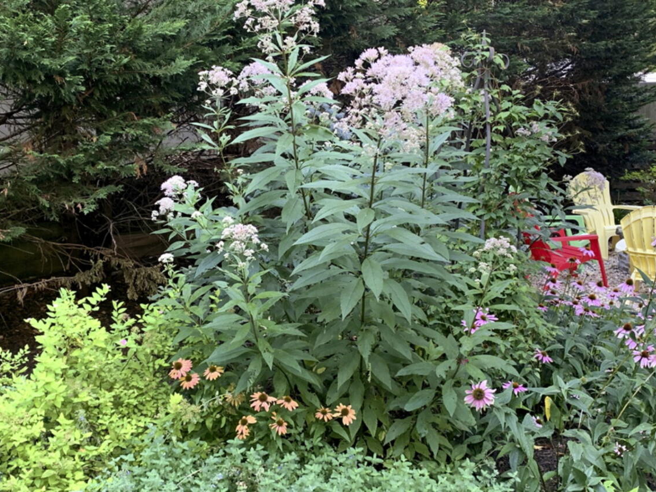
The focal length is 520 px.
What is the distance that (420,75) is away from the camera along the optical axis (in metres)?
1.57

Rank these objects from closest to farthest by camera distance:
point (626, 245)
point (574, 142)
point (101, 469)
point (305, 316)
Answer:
point (101, 469)
point (305, 316)
point (626, 245)
point (574, 142)

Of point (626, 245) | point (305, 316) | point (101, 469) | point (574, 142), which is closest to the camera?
point (101, 469)

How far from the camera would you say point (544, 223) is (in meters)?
2.94

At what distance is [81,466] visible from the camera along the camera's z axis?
1.67m

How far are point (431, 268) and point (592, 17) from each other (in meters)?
7.16

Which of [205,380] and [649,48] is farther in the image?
[649,48]

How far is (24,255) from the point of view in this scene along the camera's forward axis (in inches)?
161

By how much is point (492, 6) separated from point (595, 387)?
588cm

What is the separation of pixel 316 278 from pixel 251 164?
7.05 feet

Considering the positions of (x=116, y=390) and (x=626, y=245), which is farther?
(x=626, y=245)

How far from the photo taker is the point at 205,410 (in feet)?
5.86

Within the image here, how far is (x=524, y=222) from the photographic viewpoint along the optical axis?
2.56m

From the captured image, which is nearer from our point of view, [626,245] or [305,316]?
[305,316]

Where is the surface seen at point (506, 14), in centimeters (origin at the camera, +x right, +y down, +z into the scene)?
(228, -295, 674)

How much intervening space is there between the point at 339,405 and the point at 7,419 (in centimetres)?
109

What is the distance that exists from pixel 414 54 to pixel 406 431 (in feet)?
4.27

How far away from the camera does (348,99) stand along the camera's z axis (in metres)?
4.34

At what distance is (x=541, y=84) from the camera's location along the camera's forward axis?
781cm

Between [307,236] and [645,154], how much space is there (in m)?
8.24

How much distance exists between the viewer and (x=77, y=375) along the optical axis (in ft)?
6.70

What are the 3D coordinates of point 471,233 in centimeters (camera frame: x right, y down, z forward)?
(73, -6, 267)

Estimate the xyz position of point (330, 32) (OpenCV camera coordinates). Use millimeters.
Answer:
(23, -1959, 4814)
